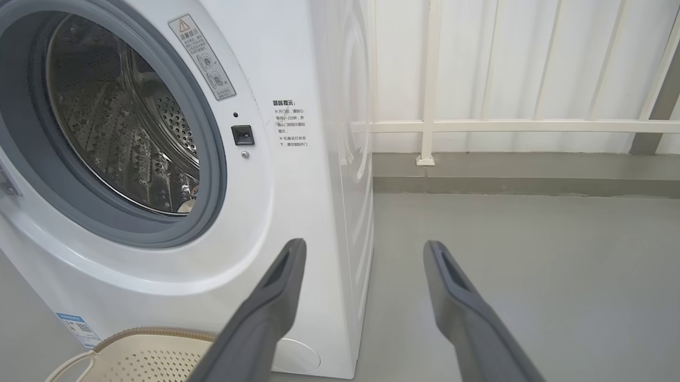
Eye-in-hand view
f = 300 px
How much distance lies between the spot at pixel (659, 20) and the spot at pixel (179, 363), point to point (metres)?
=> 1.485
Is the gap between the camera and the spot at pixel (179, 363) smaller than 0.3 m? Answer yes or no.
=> no
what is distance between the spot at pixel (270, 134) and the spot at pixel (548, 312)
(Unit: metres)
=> 0.661
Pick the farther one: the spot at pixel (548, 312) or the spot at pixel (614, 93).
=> spot at pixel (614, 93)
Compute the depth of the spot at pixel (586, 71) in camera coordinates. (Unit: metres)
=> 0.884
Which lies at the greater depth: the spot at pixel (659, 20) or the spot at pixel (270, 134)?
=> spot at pixel (659, 20)
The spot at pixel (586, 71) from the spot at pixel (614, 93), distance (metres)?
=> 0.128
